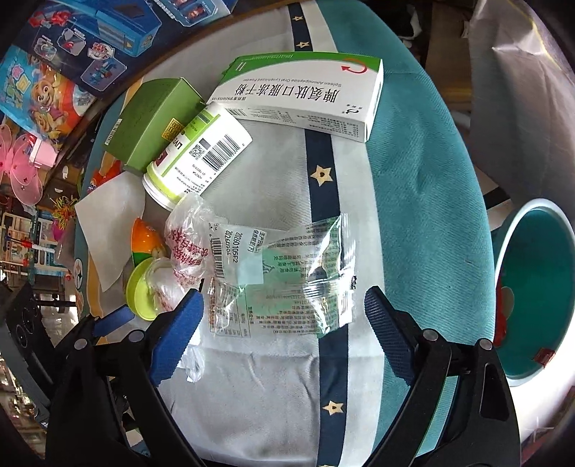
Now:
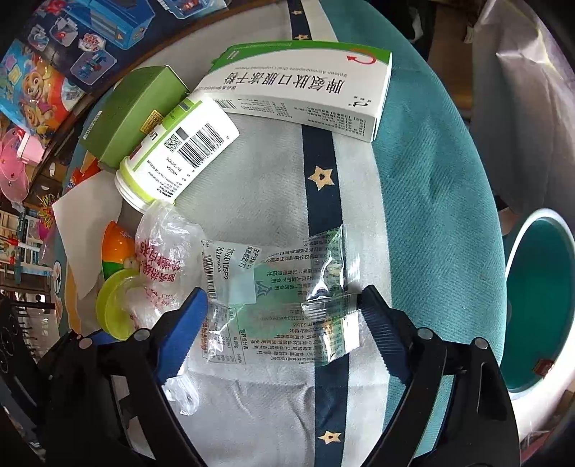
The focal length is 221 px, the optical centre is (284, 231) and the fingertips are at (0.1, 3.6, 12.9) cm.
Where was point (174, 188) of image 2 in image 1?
[199, 189]
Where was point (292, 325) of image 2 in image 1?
[293, 302]
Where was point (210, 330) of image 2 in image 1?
[218, 307]
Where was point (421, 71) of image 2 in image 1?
[412, 73]
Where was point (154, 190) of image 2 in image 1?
[181, 191]
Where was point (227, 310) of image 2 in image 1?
[236, 289]
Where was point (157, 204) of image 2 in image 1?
[186, 201]
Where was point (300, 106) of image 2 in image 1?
[301, 114]
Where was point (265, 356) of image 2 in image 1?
[268, 330]
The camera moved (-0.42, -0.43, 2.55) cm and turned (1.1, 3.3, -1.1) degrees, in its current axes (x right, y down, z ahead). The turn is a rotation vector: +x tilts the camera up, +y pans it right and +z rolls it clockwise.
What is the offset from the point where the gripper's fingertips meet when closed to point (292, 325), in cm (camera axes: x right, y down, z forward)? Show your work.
In image 1: (293, 302)
Lens distortion: too large to triangulate
Depth ≈ 10.7 cm
Right of the camera ≈ 0.4 cm
Down from the camera ≈ 4.8 cm
From the fingertips = (right, down, depth) − fingertips = (0.4, 4.8, 10.7) − (0.1, 3.6, 12.9) = (0.3, 1.2, -2.2) cm
Between the fingers? yes
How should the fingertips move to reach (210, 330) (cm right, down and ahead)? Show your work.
In image 1: (218, 307)
Lens distortion: too large to triangulate
Depth ≈ 11.7 cm
Right of the camera ≈ -4.4 cm
Down from the camera ≈ 5.9 cm
From the fingertips = (right, down, depth) − fingertips = (-4.4, 5.9, 11.7) − (0.1, 3.6, 12.9) = (-4.5, 2.3, -1.2) cm
Between the fingers? no
